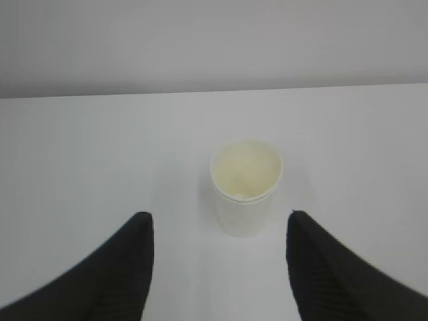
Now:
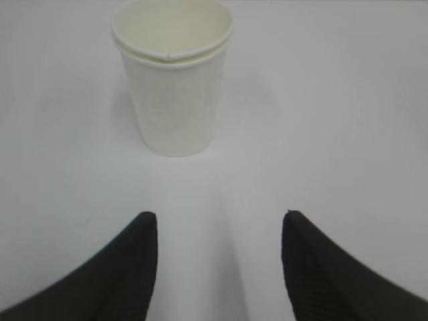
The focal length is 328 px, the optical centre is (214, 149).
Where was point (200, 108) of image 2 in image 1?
[259, 217]
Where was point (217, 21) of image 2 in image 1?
[272, 160]
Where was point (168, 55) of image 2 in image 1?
[243, 200]
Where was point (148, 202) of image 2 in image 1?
[225, 273]
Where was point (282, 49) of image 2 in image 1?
[321, 142]
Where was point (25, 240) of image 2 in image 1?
[156, 293]
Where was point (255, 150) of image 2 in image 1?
hidden
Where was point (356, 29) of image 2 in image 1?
[385, 121]
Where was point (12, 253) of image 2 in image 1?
[150, 302]
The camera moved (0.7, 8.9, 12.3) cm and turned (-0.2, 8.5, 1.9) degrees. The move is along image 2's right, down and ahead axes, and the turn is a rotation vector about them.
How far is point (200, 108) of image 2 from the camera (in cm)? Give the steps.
In image 1: (259, 217)
Lens distortion: small
Without the rotation = (259, 217) rotated by (0.2, -8.5, -1.9) degrees = (212, 214)
Disparity in y = 214 - 108 = 106 px
Pixels from centre = 214 - 149 = 65 px
Depth = (focal length * move down - pixels from centre * move ahead) / disparity = (328 * 8.9 - 65 * 12.3) / 106 = (2919.2 - 799.5) / 106 = 2119.7 / 106 = 20.0 cm
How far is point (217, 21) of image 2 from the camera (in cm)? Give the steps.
In image 1: (272, 160)
Lens distortion: small
Without the rotation = (272, 160) rotated by (0.2, -8.5, -1.9) degrees = (223, 158)
Disparity in y = 158 - 21 = 137 px
Pixels from centre = 158 - 149 = 9 px
Depth = (focal length * move down - pixels from centre * move ahead) / disparity = (328 * 8.9 - 9 * 12.3) / 137 = (2919.2 - 110.7) / 137 = 2808.5 / 137 = 20.5 cm
